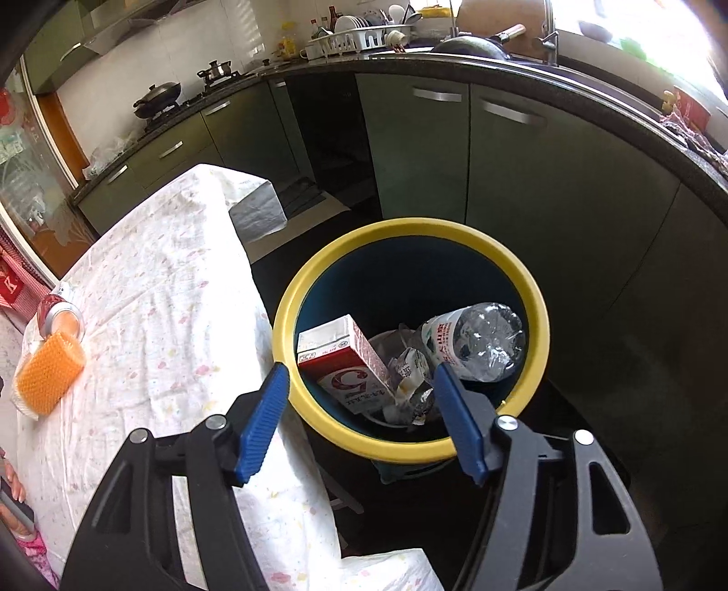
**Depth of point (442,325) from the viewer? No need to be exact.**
23 centimetres

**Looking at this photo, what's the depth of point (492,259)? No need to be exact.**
25 centimetres

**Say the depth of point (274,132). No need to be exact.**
134 centimetres

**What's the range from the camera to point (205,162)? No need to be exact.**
123 centimetres

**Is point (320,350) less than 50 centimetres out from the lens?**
Yes

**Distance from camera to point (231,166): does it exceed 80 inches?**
No

